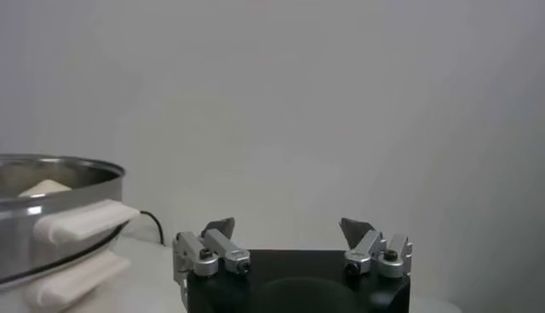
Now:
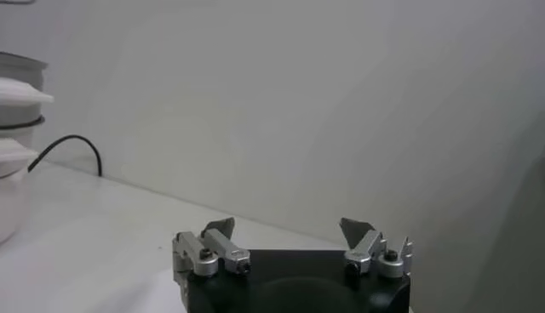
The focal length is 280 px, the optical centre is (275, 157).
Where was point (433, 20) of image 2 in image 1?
[471, 58]
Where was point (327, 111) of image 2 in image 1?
[374, 160]
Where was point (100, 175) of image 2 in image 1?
[161, 244]
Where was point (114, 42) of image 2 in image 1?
[164, 120]
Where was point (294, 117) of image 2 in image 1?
[341, 170]
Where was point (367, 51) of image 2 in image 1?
[406, 97]
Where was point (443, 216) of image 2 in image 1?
[517, 254]
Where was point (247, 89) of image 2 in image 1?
[291, 148]
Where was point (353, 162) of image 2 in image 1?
[408, 207]
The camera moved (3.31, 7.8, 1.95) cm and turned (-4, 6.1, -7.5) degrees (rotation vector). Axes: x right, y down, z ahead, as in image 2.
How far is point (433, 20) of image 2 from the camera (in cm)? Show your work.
In image 1: (471, 58)
Lens distortion: small
Without the rotation = (471, 58) rotated by (4, -6.1, 7.5) degrees = (445, 67)
Disparity in y = 67 - 20 = 47 px
Pixels from centre = 67 - 157 = -90 px
Depth = (focal length × move down - pixels from centre × move ahead) / disparity = (280 × 7.8 - (-90) × 1.95) / 47 = (2184 - (-175.5)) / 47 = 2359.5 / 47 = 50.2 cm
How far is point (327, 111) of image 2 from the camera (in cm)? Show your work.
In image 1: (374, 160)
Lens distortion: small
Without the rotation = (374, 160) rotated by (4, -6.1, 7.5) degrees = (342, 151)
Disparity in y = 151 - 111 = 40 px
Pixels from centre = 151 - 157 = -6 px
Depth = (focal length × move down - pixels from centre × move ahead) / disparity = (280 × 7.8 - (-6) × 1.95) / 40 = (2184 - (-11.7)) / 40 = 2195.7 / 40 = 54.9 cm
